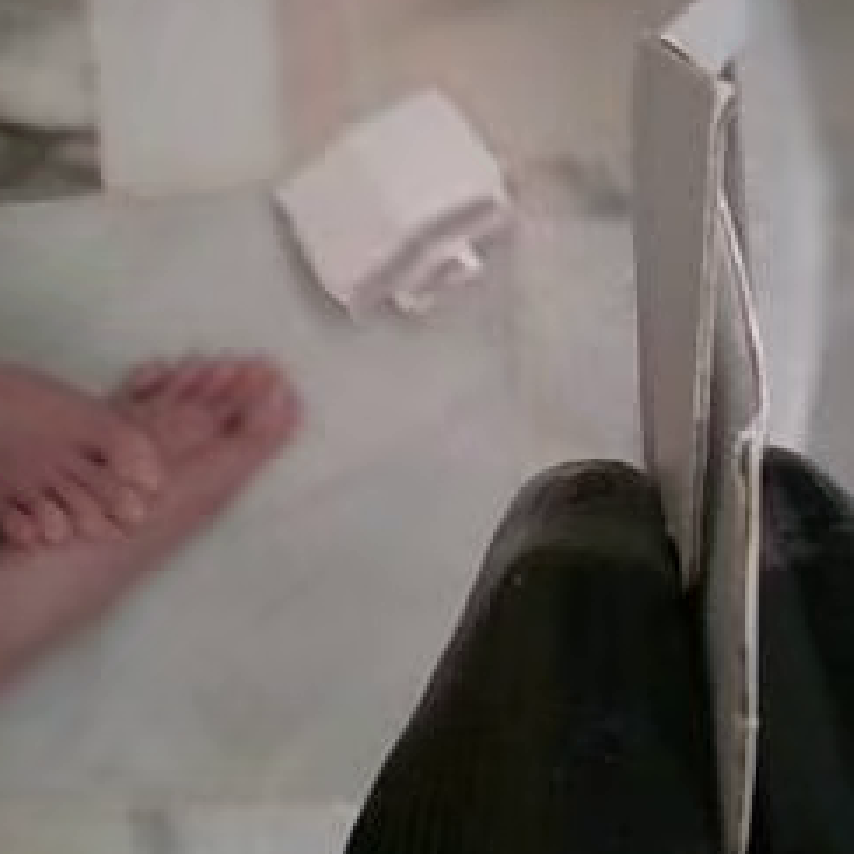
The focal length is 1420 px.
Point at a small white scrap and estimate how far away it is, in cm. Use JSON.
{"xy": [404, 194], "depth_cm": 70.1}
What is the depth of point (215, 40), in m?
0.768
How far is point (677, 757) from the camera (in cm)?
6.3
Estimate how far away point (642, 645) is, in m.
0.068
